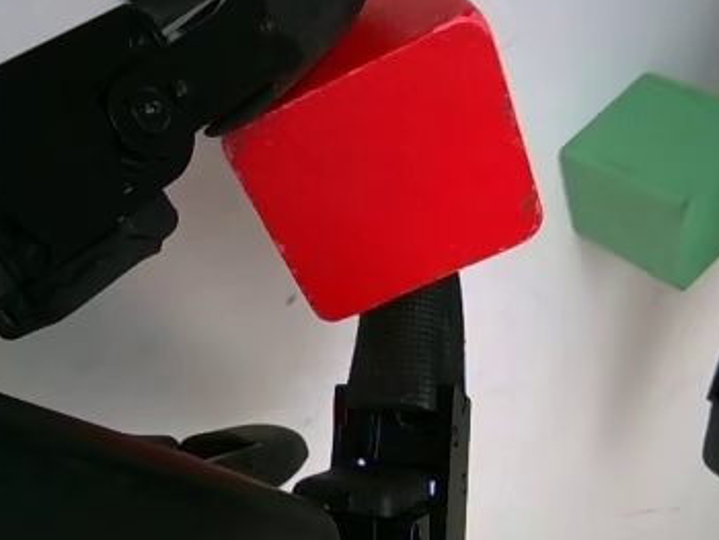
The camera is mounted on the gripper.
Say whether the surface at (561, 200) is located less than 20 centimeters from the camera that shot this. no
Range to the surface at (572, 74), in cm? It's 27.6 centimeters away.
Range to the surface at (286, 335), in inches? Depth: 10.2 inches.
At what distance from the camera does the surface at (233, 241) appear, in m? The surface at (233, 241) sits about 0.226 meters away.
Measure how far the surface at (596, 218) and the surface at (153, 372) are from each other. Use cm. It comes to 16.5 centimeters.
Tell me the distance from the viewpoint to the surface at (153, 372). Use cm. Looks like 23.1 centimeters.
